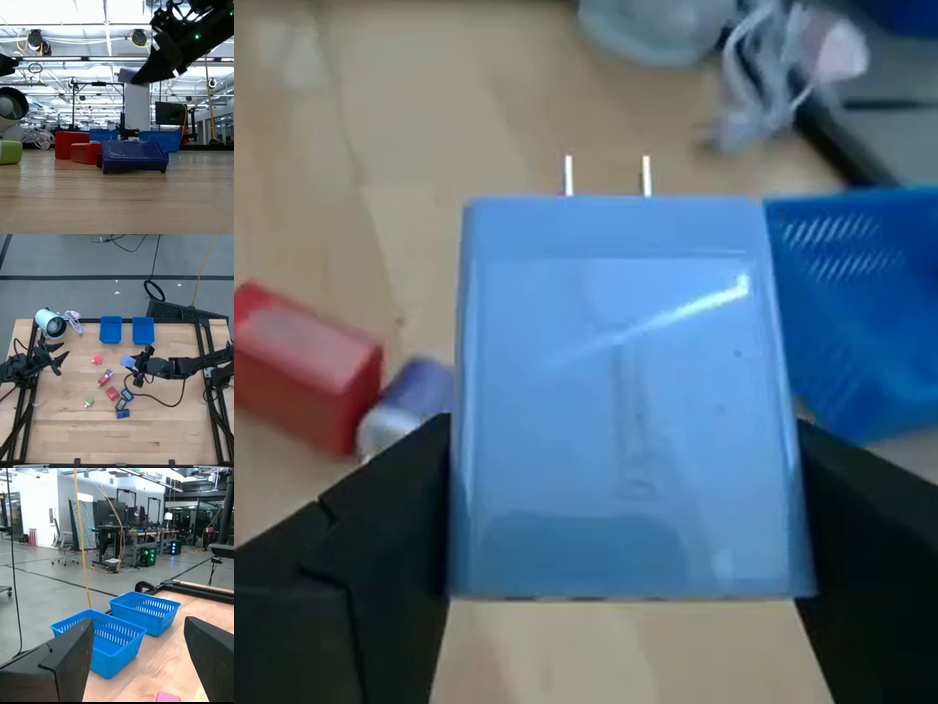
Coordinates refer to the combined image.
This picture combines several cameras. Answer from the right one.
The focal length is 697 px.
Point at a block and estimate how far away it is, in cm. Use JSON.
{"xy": [628, 396], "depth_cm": 8.8}
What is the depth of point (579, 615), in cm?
23.9
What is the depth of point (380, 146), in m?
0.380
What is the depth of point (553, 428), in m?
0.087
